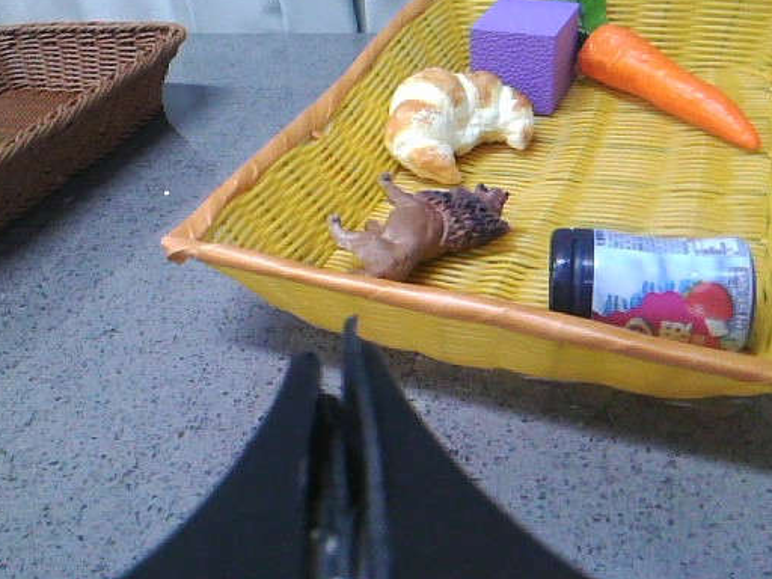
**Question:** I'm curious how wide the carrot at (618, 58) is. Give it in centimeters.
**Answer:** About 2.9 cm across.

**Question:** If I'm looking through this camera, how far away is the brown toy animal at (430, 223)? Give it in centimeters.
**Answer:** 38.2 cm or so.

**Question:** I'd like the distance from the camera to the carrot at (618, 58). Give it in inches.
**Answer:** 20.0 in, roughly.

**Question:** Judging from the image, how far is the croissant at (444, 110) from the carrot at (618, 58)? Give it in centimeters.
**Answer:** approx 13.7 cm

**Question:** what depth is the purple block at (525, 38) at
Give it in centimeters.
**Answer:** The purple block at (525, 38) sits about 49.6 cm away.

